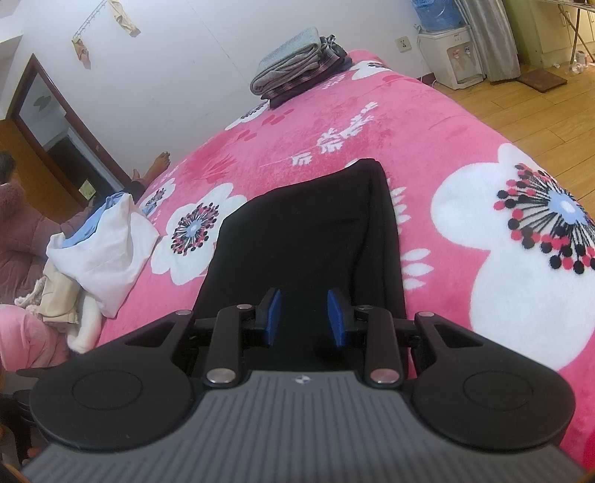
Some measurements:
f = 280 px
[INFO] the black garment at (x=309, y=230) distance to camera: 0.260 m
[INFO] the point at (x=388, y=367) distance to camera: 0.060 m
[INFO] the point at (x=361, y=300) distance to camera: 0.195 m
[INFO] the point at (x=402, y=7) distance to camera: 1.170 m
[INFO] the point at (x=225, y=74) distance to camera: 1.457 m
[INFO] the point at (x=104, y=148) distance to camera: 1.893 m
